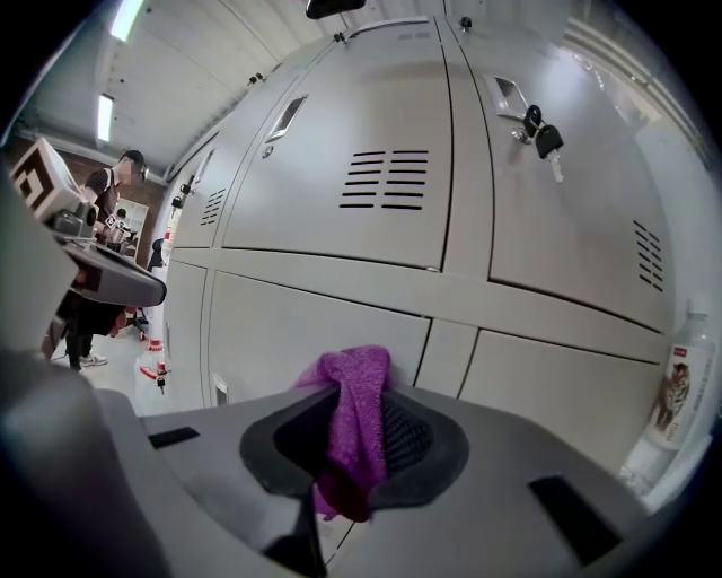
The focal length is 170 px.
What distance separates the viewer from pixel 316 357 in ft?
0.414

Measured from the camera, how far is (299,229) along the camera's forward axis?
5.56 inches

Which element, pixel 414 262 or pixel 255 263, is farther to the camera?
pixel 255 263

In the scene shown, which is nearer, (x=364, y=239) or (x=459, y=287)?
(x=459, y=287)

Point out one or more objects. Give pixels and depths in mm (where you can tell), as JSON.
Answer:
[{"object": "bottle", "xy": [665, 412]}, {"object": "person", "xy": [106, 201]}, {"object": "cloth", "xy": [354, 429], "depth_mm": 74}]

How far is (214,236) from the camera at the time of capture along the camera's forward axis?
0.197m

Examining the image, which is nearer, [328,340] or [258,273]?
[328,340]

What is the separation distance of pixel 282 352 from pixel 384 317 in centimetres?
9.6

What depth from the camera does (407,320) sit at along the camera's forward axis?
0.107 meters

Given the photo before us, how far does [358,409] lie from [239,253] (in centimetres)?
19.5

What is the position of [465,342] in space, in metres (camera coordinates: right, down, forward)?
(0.065, 0.032, 0.094)

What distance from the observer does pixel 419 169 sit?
0.111 m

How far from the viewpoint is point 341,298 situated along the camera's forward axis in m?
0.123

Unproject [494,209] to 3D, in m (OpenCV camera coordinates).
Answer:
(0.091, -0.056, 0.092)

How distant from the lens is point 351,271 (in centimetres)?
12.2

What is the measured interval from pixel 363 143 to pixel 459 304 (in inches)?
6.21

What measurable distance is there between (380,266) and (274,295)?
9.8 centimetres

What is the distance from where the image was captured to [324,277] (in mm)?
129
